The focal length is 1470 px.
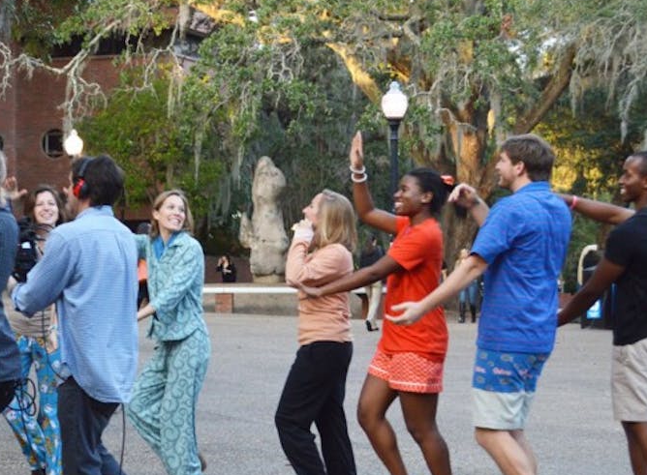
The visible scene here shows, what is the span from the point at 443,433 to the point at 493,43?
18.8 m

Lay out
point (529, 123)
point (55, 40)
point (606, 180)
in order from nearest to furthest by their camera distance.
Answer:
point (55, 40)
point (529, 123)
point (606, 180)

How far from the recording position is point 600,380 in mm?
16718

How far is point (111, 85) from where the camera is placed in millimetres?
51604

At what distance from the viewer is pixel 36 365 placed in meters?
7.96

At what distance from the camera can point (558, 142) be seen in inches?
1604

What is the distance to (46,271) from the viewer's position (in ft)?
20.0

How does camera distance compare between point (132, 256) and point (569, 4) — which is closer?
point (132, 256)

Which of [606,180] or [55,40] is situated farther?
[606,180]

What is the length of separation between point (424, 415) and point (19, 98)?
47977mm

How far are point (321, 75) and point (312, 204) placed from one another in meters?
30.4

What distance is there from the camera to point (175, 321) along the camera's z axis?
7.77m

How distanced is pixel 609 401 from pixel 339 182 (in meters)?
33.3

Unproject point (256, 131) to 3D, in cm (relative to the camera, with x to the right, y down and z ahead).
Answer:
(-155, -245, 3383)

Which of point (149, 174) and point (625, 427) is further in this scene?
point (149, 174)

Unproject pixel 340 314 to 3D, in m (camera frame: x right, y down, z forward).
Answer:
(0.09, 0.40, 7.57)

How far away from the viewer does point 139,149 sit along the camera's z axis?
46.8m

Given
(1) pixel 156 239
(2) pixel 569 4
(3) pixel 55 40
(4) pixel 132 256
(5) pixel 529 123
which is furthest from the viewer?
(5) pixel 529 123

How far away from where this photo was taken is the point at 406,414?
6.98 meters

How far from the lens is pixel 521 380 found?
6.62 metres

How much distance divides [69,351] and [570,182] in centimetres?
3999

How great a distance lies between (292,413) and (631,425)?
167cm

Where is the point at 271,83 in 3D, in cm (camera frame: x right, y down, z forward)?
(-105, -311, 2985)
